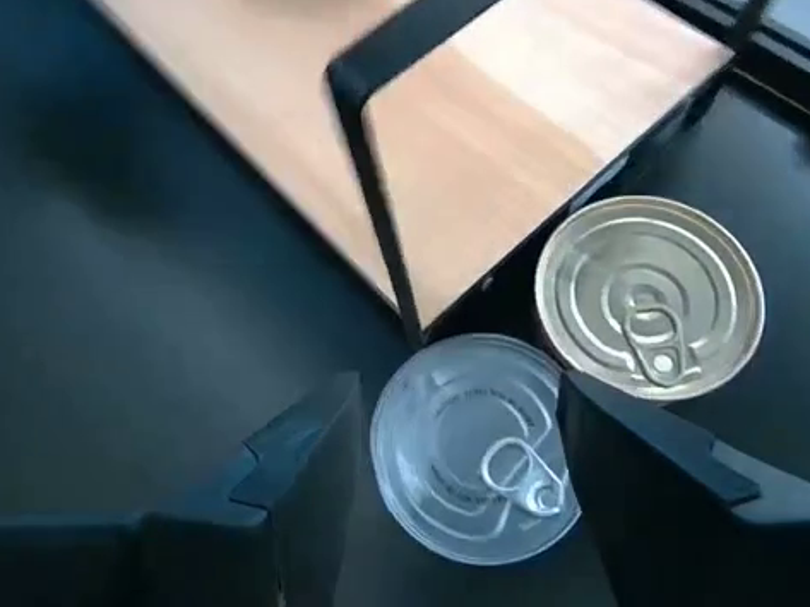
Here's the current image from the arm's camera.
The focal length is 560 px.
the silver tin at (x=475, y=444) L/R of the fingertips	Right
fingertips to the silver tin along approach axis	8.6 cm
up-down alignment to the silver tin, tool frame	Down 7.2 cm
